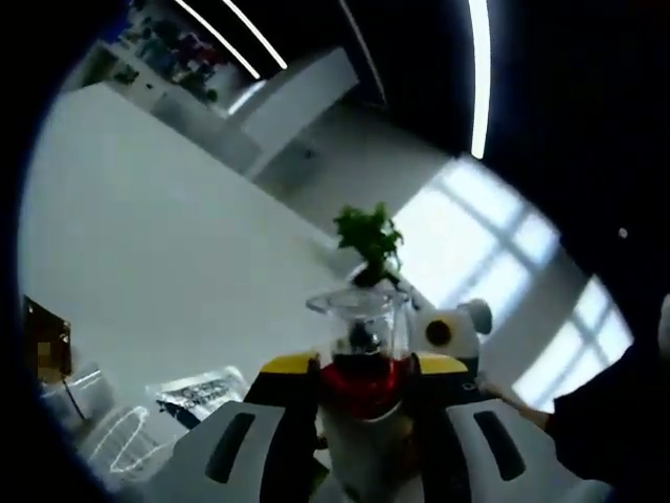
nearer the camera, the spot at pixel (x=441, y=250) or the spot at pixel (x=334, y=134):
The spot at pixel (x=441, y=250)
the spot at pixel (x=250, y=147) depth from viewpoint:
1.5 m
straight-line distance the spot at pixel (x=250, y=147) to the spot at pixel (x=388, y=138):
1.8 m
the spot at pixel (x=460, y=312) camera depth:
0.2 m
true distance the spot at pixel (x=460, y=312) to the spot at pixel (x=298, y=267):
0.5 m
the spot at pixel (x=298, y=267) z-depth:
0.6 m
